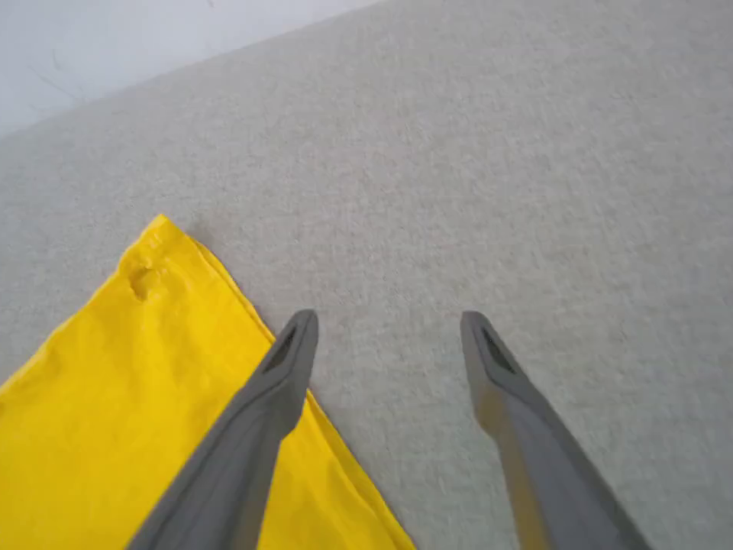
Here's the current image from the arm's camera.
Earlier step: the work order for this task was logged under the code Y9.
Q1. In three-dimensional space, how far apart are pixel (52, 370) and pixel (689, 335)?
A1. 30.7 cm.

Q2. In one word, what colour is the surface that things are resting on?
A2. Grey

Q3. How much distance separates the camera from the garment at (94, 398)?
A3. 19.7 cm.

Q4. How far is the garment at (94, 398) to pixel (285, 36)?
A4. 31.3 cm.

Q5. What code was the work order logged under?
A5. Y9

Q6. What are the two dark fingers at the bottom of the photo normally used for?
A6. Gripping and picking up objects

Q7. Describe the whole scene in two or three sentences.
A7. A bright yellow piece of folded fabric lies on a plain grey surface at the lower left. Two dark gripper fingers reach in from the bottom edge, one of them overlapping the fabric. A paler area shows in the top left corner, and the rest of the surface is empty.

